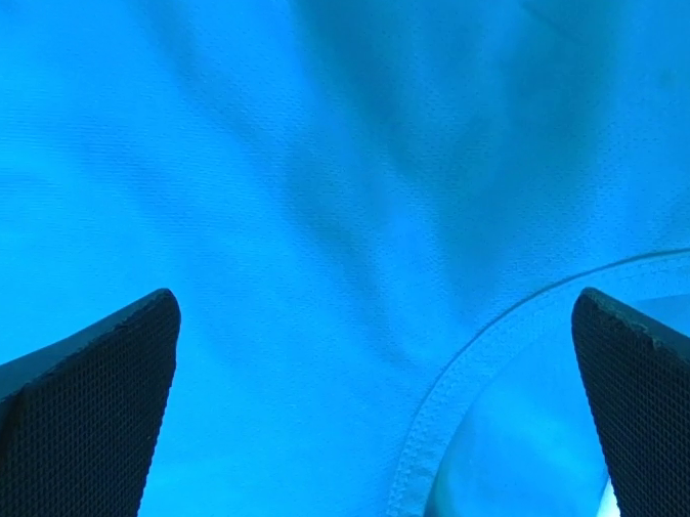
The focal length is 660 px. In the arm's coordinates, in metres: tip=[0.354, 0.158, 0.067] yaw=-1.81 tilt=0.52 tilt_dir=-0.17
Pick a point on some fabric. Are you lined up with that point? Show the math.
Fabric: pixel (329, 91)
Where the gripper would land: (388, 215)
Gap right in the image ≈ -0.016 m
Gap up in the image ≈ 0.037 m
Image right, in the arm's axes = (cos(yaw), sin(yaw)) = (cos(-1.81), sin(-1.81)) = (-0.237, -0.972)
Image up, in the arm's axes = (-sin(yaw), cos(yaw)) = (0.972, -0.237)
Move = gap right * image right + gap up * image up = -0.016 * (-0.237, -0.972) + 0.037 * (0.972, -0.237) = (0.040, 0.007) m
New position = tip + move = (0.354, 0.158) + (0.040, 0.007) = (0.394, 0.165) m
Distance to move = sqrt(0.040^2 + 0.007^2) = 0.041 m
Lined up (within 0.02 m)? 0.041 >= 0.02, so no
